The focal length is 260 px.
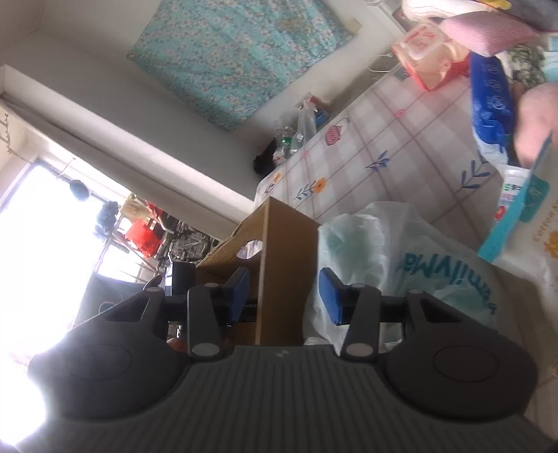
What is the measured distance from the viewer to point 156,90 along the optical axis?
5.662 ft

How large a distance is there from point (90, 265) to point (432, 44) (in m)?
3.011

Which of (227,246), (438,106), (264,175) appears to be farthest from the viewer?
(264,175)

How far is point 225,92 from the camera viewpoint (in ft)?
5.770

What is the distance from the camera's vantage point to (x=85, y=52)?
1375 mm

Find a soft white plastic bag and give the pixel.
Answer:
(384, 251)

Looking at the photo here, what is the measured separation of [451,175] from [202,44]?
1826 millimetres

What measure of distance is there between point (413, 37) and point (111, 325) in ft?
1.904

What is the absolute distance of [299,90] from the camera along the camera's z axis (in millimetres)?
1754

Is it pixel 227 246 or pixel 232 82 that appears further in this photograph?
pixel 232 82

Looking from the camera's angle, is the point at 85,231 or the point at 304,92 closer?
the point at 304,92

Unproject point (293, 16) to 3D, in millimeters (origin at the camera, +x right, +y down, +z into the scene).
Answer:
(73, -1272, 1339)

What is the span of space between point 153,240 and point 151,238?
0.033 meters

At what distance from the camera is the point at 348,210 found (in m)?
0.453

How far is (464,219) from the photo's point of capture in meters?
0.263

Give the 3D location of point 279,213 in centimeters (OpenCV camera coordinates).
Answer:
(-0.3, 0.0, 39.5)

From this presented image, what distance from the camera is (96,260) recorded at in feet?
7.178

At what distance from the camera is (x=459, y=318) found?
0.205 ft
